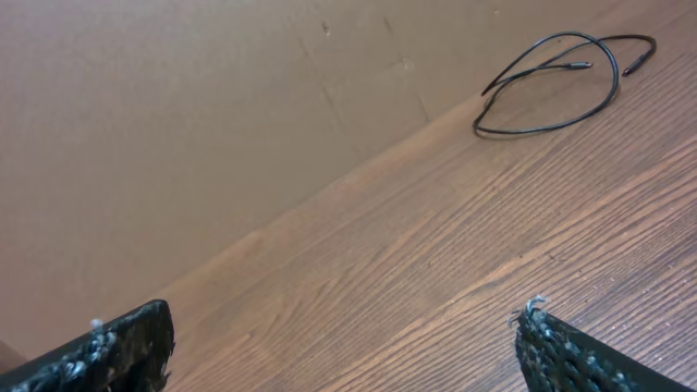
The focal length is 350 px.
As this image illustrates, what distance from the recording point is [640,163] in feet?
1.080

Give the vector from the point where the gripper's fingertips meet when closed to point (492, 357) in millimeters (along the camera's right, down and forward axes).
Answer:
(102, 80, 153)

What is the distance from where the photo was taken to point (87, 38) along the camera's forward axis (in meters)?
0.484

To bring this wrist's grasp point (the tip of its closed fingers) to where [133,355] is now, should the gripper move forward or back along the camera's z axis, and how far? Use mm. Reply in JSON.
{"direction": "back", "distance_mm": 17}

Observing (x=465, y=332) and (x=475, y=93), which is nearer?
(x=465, y=332)

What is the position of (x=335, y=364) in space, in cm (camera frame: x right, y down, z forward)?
(-1.2, 14.7, 30.9)

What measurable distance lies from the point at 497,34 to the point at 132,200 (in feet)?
2.279

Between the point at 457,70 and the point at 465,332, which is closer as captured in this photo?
the point at 465,332

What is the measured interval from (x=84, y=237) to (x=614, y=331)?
0.682m

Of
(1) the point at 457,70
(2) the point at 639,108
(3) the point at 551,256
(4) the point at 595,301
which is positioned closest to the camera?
(4) the point at 595,301

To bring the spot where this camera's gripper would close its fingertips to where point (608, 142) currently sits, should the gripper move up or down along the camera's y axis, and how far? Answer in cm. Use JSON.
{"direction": "up", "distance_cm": 9.2}

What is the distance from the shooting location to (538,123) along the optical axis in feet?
1.548

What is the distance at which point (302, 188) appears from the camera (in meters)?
0.633

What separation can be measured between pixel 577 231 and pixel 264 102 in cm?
46.7

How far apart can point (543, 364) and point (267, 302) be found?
15.41 inches

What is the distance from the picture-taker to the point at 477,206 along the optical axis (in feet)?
1.286

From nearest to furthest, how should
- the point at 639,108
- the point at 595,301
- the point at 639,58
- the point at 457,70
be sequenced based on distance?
the point at 595,301
the point at 639,108
the point at 639,58
the point at 457,70

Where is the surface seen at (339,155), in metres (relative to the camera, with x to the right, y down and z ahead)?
(-0.019, -0.074, 0.633)

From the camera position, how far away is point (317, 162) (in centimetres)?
62.6

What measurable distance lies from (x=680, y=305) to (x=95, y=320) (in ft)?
2.513

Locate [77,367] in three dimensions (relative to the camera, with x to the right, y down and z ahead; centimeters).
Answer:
(-4.9, 3.1, 6.3)

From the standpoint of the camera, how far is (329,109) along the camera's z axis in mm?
604

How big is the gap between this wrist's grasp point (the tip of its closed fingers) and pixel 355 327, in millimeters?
254

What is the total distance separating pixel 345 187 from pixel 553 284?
37.2cm

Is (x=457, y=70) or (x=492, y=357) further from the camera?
(x=457, y=70)

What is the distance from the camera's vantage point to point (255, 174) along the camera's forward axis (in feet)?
1.977

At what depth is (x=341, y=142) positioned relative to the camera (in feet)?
2.058
